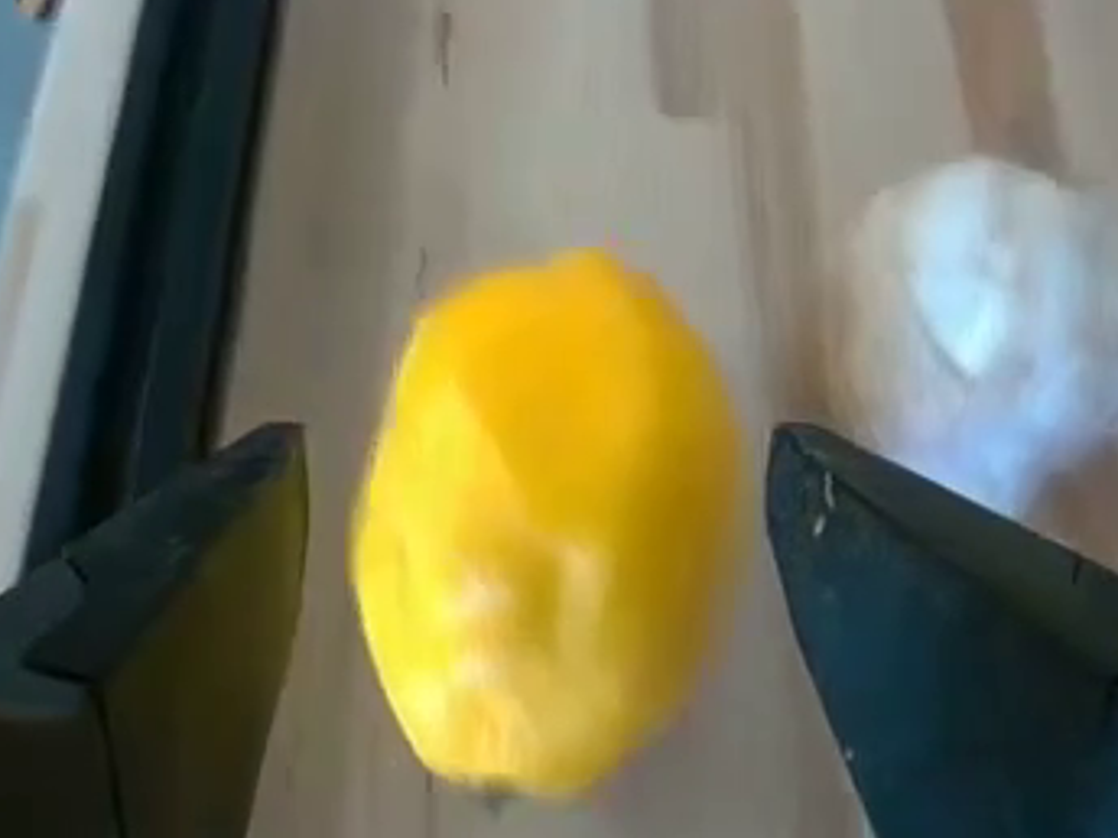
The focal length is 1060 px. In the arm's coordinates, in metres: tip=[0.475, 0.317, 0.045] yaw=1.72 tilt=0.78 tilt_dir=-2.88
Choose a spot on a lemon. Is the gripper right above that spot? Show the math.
Lemon: pixel (547, 518)
Where the gripper would land: (553, 491)
Error right in the image: about 0.000 m
Error up in the image: about -0.003 m
Image right, in the arm's axes = (cos(yaw), sin(yaw)) = (cos(1.72), sin(1.72)) = (-0.149, 0.989)
Image up, in the arm's axes = (-sin(yaw), cos(yaw)) = (-0.989, -0.149)
Move = error right * image right + error up * image up = 0.000 * (-0.149, 0.989) + (-0.003) * (-0.989, -0.149) = (0.003, 0.000) m
Goal = tip + move = (0.475, 0.317) + (0.003, 0.000) = (0.478, 0.317) m
Length of the move = sqrt(0.003^2 + 0.000^2) = 0.003 m
Lined up (within 0.02 m)? 0.003 < 0.02, so yes
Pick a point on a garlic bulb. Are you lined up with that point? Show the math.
Garlic bulb: pixel (1002, 319)
Where the gripper would land: (553, 491)
Error right in the image: about 0.057 m
Error up in the image: about 0.024 m
Image right, in the arm's axes = (cos(yaw), sin(yaw)) = (cos(1.72), sin(1.72)) = (-0.149, 0.989)
Image up, in the arm's axes = (-sin(yaw), cos(yaw)) = (-0.989, -0.149)
Move = error right * image right + error up * image up = 0.057 * (-0.149, 0.989) + 0.024 * (-0.989, -0.149) = (-0.032, 0.053) m
Goal = tip + move = (0.475, 0.317) + (-0.032, 0.053) = (0.443, 0.370) m
Length of the move = sqrt((-0.032)^2 + 0.053^2) = 0.062 m
Lined up (within 0.02 m)? 0.062 >= 0.02, so no
